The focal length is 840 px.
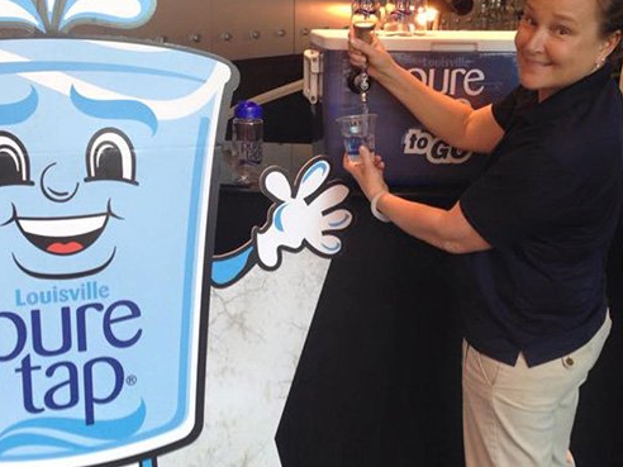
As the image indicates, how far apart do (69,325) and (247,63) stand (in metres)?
2.48

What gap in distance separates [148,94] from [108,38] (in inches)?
4.4

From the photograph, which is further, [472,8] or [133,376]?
[472,8]

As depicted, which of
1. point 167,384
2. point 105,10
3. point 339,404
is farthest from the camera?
point 339,404

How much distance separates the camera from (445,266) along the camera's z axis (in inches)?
75.3

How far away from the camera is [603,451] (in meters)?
2.28

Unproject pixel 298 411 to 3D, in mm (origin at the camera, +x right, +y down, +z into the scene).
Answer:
(-30, 397, 1873)

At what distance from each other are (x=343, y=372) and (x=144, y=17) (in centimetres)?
93

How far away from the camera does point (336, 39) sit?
1.68m

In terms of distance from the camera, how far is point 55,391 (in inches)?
58.8

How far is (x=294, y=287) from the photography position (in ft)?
5.53

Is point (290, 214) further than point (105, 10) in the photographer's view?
Yes

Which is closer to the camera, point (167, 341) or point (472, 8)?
point (167, 341)

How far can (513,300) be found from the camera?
5.34ft

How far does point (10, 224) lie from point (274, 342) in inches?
22.9

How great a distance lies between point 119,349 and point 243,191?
0.40m

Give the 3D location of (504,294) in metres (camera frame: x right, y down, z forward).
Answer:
(0.38, 0.12, 1.64)

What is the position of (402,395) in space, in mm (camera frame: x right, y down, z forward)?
(212, 380, 1974)

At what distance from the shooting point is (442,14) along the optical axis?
4.49m

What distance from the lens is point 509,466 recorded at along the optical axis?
1698 millimetres

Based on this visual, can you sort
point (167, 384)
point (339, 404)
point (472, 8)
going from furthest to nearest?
point (472, 8) → point (339, 404) → point (167, 384)

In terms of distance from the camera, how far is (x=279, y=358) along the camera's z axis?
173cm

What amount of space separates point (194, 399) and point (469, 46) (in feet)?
2.99
